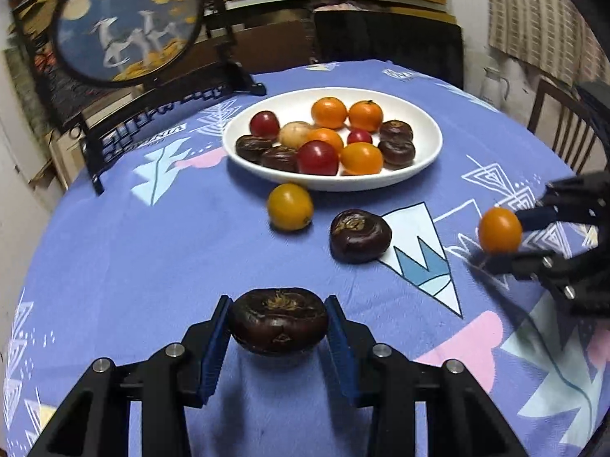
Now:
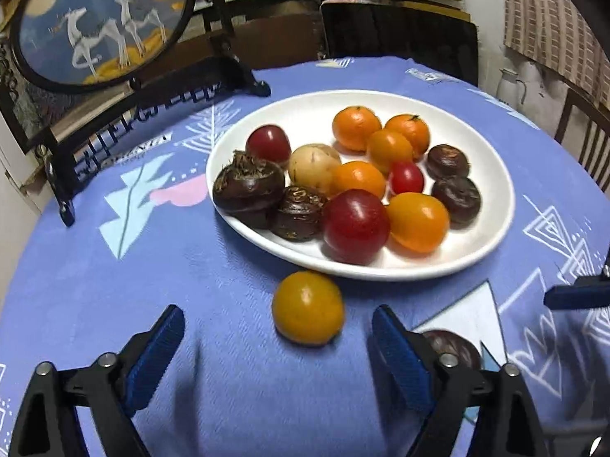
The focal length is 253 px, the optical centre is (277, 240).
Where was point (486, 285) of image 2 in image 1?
[422, 205]
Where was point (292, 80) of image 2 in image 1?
[284, 82]
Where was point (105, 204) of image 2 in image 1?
[134, 174]
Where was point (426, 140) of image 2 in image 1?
[379, 117]
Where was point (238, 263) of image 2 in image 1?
[244, 195]
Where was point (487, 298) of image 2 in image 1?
[423, 212]
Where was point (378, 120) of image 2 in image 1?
[344, 105]
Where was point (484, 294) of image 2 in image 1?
[420, 209]
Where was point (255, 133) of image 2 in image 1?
[255, 117]
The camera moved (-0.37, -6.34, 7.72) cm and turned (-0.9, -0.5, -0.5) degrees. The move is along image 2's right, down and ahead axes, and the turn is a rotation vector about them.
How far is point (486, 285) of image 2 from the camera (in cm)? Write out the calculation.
Match in image 1: (422, 205)
Lens distortion: too large to triangulate
Estimated depth ≈ 12.2 cm
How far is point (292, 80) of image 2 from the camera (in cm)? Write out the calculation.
Match in image 1: (284, 82)
Lens distortion: too large to triangulate
Estimated depth ≈ 42.4 cm
